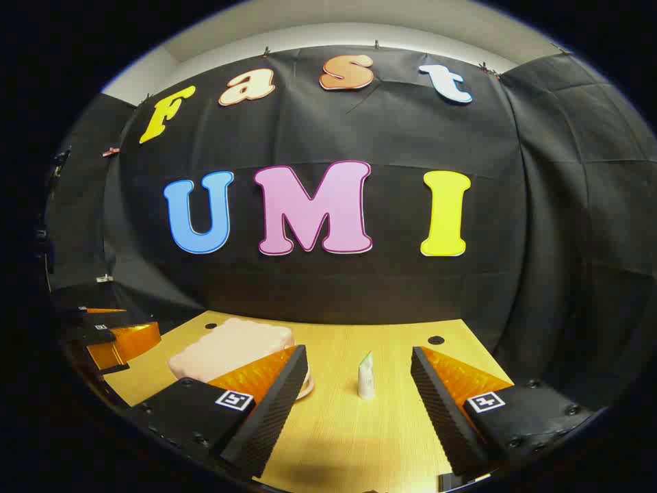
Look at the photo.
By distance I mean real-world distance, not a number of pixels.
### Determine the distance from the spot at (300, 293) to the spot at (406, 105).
approx 83.8 cm

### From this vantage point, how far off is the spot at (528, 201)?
The camera is 57.2 cm from the spot at (528, 201).

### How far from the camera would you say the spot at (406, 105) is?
Close to 57.2 cm.

